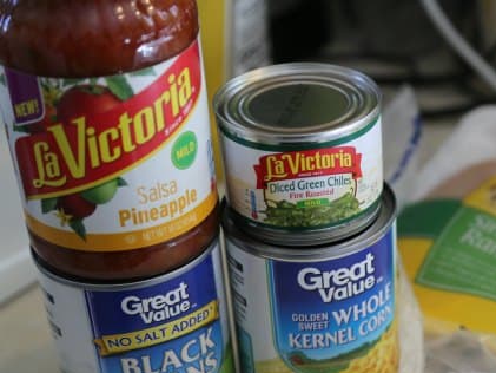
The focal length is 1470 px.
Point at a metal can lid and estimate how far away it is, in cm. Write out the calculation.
Location: (297, 104)
Opposite edges: (215, 108), (379, 99)
Size in pixels = sqrt((379 - 215)^2 + (108 - 99)^2) = 164 px
Physical size: about 6.9 cm
Depth = focal length * physical size / size in pixels = 1470 * 6.9 / 164 = 61.8 cm
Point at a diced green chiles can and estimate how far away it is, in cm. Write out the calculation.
Location: (302, 150)
Opposite edges: (285, 65), (321, 242)
Size in pixels = sqrt((321 - 285)^2 + (242 - 65)^2) = 181 px
Physical size: about 7.4 cm
Depth = focal length * physical size / size in pixels = 1470 * 7.4 / 181 = 60.1 cm
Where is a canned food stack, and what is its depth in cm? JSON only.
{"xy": [310, 255], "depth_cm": 61.3}
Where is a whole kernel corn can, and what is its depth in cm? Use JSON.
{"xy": [315, 335], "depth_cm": 63.8}
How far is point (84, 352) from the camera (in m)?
0.62
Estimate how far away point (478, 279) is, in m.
0.74
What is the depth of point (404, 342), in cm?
71.0
